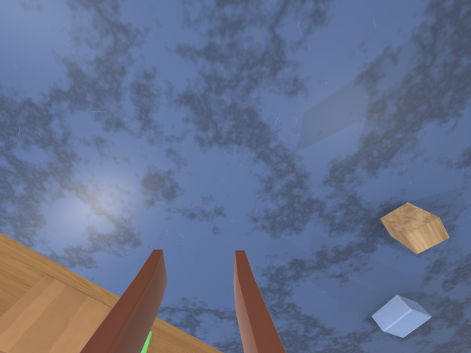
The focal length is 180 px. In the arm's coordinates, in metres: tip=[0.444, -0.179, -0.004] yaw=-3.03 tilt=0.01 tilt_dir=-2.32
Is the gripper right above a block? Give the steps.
Block: pixel (415, 228)
Going straight down, the gripper lands at: (208, 195)
Gap right in the image: about 0.179 m
Gap up in the image: about -0.017 m
Image right, in the arm's axes = (cos(yaw), sin(yaw)) = (cos(-3.03), sin(-3.03)) = (-0.994, -0.111)
Image up, in the arm's axes = (-sin(yaw), cos(yaw)) = (0.111, -0.994)
Move = gap right * image right + gap up * image up = 0.179 * (-0.994, -0.111) + (-0.017) * (0.111, -0.994) = (-0.180, -0.003) m
New position = tip + move = (0.444, -0.179) + (-0.180, -0.003) = (0.264, -0.182) m
Distance to move = sqrt((-0.180)^2 + (-0.003)^2) = 0.180 m
Lined up (within 0.02 m)? 0.180 >= 0.02, so no
